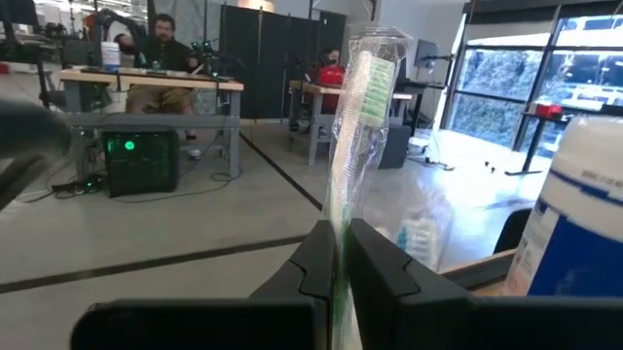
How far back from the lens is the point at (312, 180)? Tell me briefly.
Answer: The camera is 3.3 m from the point at (312, 180).
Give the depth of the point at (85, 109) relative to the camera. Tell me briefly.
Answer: Somewhere near 2.5 m.
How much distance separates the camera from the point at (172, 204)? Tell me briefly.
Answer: The point at (172, 204) sits about 2.5 m away.
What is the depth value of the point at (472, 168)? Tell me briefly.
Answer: Its depth is about 4.3 m.
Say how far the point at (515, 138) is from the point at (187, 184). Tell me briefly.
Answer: Best guess: 4.4 m.
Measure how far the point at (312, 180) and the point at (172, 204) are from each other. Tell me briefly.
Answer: About 1.4 m, straight-line.
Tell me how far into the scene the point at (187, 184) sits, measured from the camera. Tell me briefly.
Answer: About 2.9 m.
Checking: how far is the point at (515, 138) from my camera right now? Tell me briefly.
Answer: Estimated at 4.4 m.
